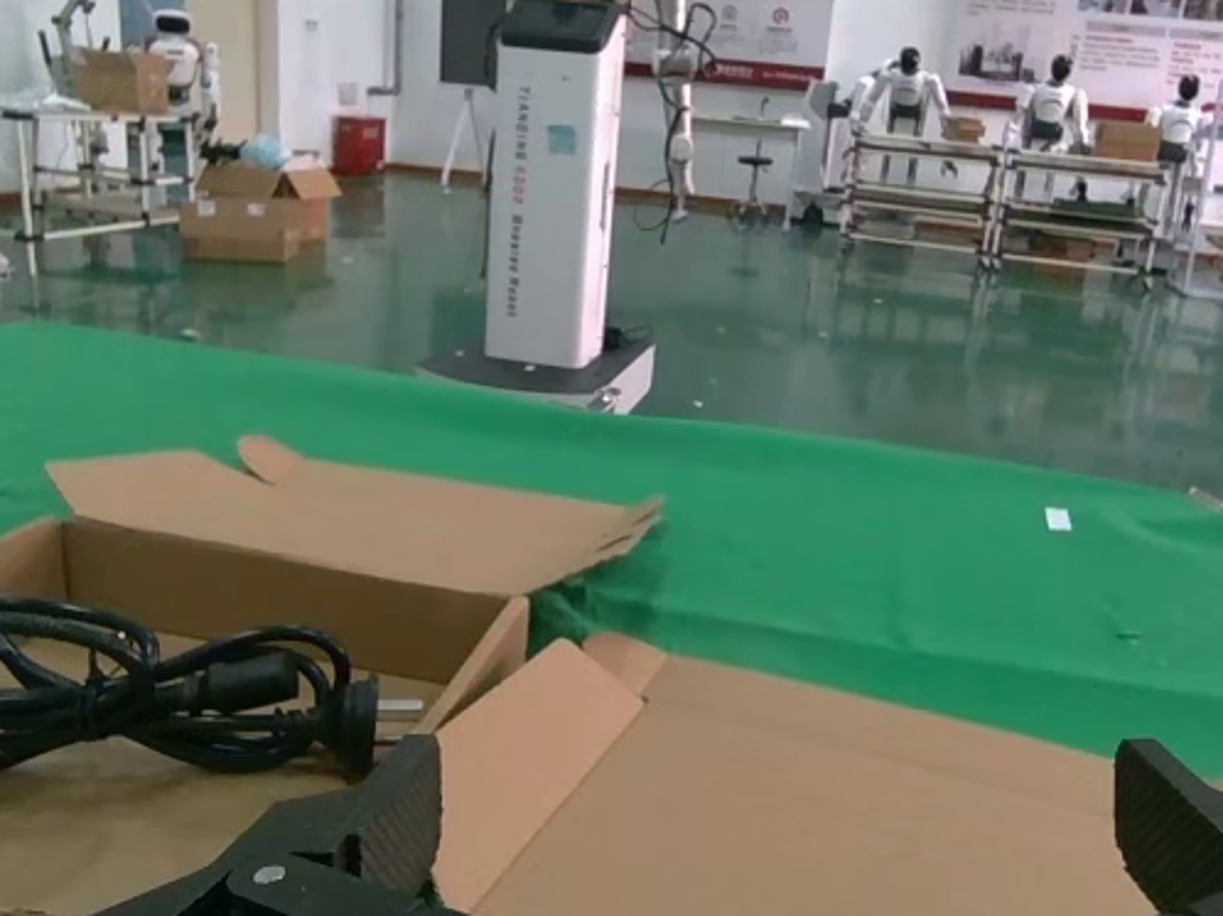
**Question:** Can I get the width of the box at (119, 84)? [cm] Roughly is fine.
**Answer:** Somewhere near 30 cm.

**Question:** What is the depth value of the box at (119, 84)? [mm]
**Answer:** I'd say 4787 mm.

